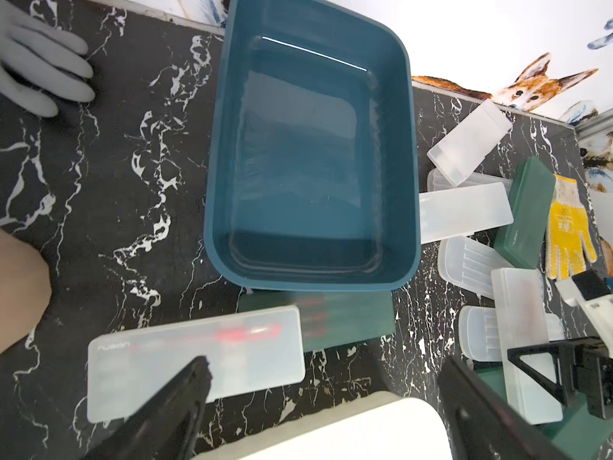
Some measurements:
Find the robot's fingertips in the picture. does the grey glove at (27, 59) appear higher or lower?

In the picture, the grey glove at (27, 59) appears higher than the robot's fingertips.

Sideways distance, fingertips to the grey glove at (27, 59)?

With respect to the gripper tips, the lateral displacement of the grey glove at (27, 59) is 305 millimetres to the left.

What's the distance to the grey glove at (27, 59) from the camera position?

Relative to the camera, the grey glove at (27, 59) sits at a depth of 260 millimetres.

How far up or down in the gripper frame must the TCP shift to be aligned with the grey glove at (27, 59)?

To bring the jaws onto the grey glove at (27, 59) vertically in the wrist view, the gripper should travel 110 millimetres up.

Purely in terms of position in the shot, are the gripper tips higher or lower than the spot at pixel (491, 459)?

The gripper tips are higher in the shot.

